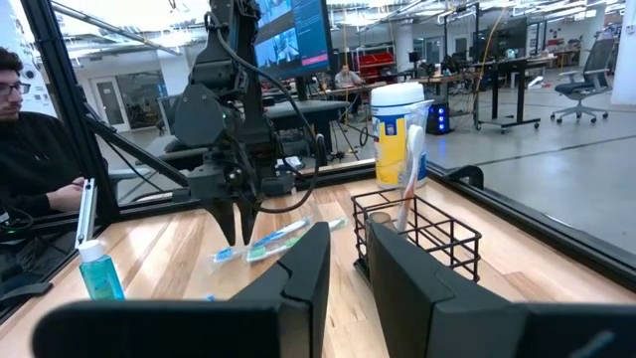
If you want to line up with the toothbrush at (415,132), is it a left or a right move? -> To bring the tool in line with the toothbrush at (415,132), nudge it right.
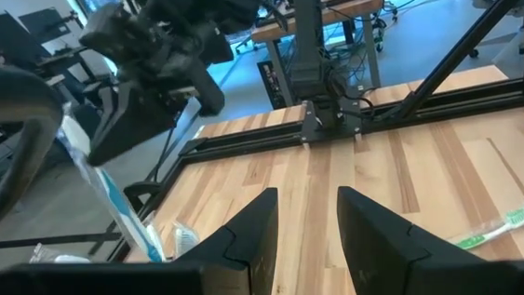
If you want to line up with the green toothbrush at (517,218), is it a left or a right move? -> To bring the tool in line with the green toothbrush at (517,218), nudge it right.
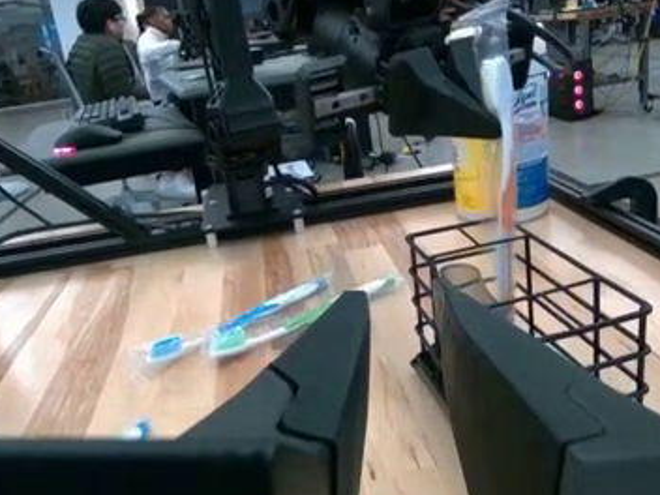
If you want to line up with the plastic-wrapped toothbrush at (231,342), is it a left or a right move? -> To bring the tool in line with the plastic-wrapped toothbrush at (231,342), nudge it left.
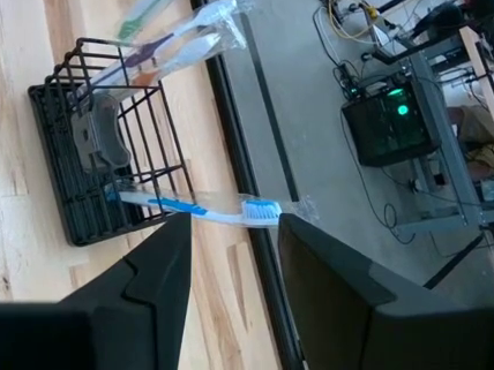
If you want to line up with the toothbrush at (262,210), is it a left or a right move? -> To bring the tool in line with the toothbrush at (262,210), nudge it right.
